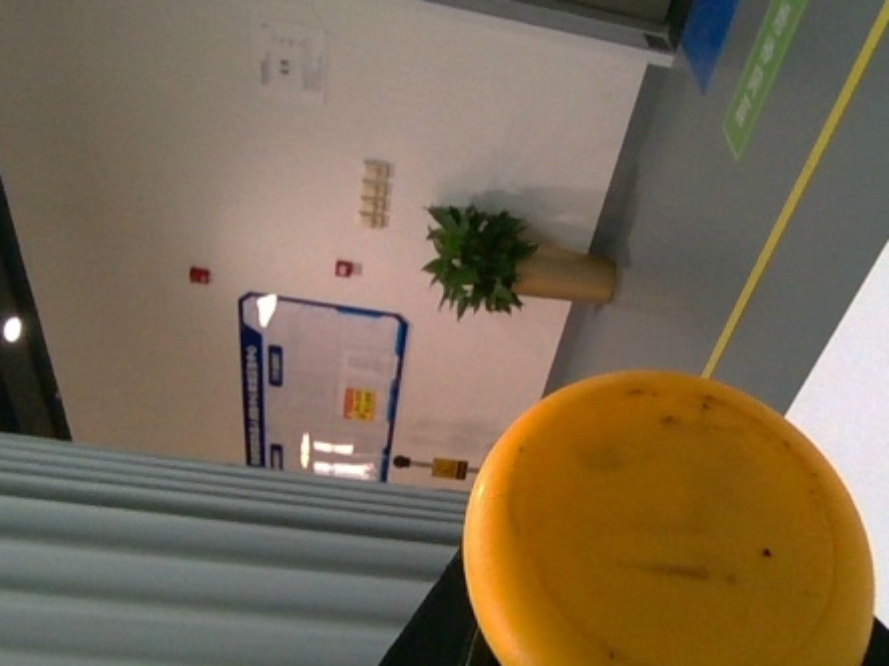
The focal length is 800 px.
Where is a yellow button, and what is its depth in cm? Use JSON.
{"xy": [667, 554], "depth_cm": 6.8}
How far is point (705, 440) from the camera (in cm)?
7.5
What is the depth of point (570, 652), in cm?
6.4
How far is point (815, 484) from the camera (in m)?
0.07
